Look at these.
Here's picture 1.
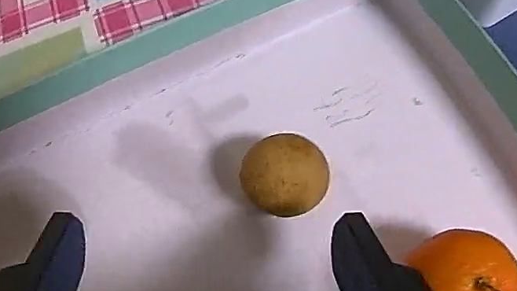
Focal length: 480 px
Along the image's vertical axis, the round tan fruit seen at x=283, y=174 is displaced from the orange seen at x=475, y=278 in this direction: up.
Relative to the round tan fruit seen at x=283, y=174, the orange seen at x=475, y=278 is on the right in the image.
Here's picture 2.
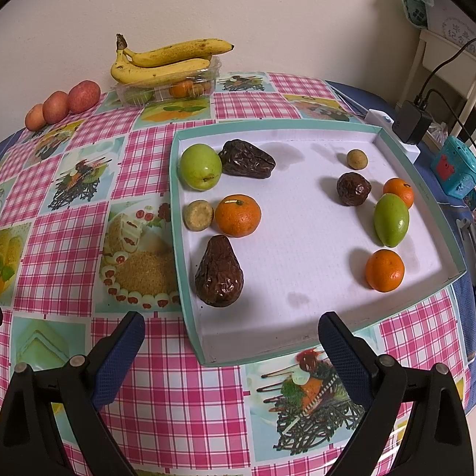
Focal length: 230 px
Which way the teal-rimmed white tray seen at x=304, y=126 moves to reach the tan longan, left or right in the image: left.
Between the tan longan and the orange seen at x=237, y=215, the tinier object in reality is the tan longan.
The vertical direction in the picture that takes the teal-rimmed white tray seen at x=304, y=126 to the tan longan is down.
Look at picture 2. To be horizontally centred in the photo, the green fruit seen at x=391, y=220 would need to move left.
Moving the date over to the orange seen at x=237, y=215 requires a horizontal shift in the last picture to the left.
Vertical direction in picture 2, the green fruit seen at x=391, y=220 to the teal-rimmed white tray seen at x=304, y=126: up.
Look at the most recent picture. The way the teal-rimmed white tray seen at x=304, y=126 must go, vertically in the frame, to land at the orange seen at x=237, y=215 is down.
